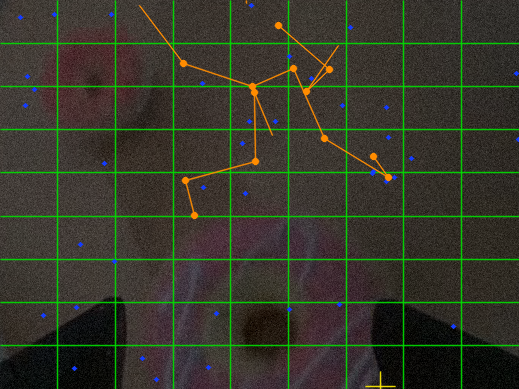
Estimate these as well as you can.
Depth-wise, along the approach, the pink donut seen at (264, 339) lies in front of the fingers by 4.8cm.
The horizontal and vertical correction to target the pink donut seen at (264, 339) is 1.1cm to the right and 2.9cm down.
